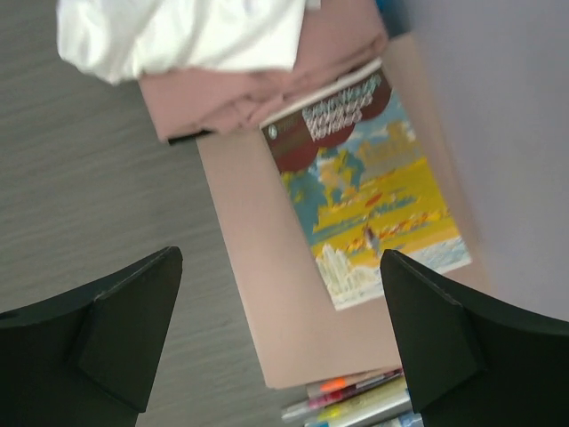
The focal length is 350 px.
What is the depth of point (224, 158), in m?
0.359
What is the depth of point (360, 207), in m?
0.317
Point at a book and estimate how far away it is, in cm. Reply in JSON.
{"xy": [360, 184], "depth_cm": 31.7}
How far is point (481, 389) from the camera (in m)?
0.074
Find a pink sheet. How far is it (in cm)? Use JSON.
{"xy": [342, 36], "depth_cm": 30.5}
